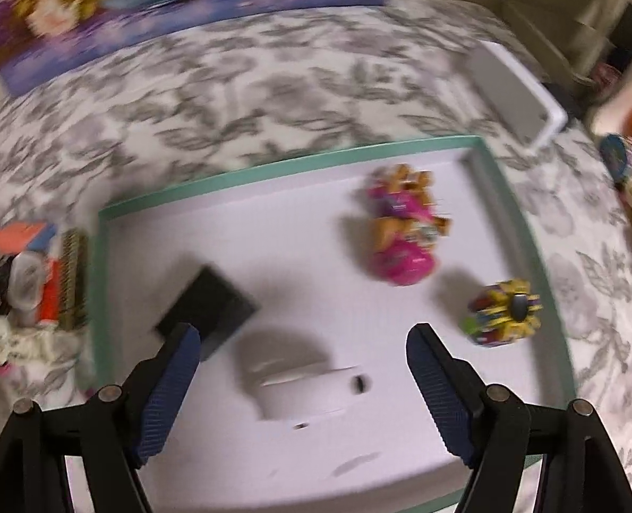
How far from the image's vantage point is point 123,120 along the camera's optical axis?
0.26 m

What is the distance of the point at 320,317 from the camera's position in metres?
0.20

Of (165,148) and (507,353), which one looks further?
(165,148)

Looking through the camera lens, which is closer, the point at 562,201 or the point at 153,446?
the point at 153,446

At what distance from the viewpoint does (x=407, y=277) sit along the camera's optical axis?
18.0 cm

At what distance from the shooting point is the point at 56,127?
266mm

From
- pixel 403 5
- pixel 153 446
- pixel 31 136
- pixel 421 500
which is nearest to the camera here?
pixel 153 446

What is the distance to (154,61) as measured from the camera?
293 millimetres

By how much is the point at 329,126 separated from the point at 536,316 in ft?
0.71

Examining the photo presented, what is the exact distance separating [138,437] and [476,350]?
0.20 metres

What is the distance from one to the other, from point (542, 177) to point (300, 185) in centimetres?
22.0

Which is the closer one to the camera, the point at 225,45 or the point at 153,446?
the point at 153,446

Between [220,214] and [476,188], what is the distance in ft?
0.65

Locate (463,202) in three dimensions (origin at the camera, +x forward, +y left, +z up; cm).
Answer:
(22.7, -11.3, 4.0)

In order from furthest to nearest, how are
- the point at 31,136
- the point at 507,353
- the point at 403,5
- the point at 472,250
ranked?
the point at 403,5 > the point at 31,136 > the point at 472,250 > the point at 507,353

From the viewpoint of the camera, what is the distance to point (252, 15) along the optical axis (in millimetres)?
320

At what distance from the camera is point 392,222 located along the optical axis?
0.19m

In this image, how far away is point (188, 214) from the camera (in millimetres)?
224

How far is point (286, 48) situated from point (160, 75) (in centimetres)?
13.9

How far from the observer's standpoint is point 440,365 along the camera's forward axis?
8.8 centimetres

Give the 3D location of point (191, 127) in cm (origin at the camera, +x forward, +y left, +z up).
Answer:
(25.5, 10.9, 11.3)

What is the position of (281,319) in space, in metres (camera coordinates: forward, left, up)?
(0.199, 0.021, -0.039)

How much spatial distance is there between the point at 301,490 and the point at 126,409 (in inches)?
5.79
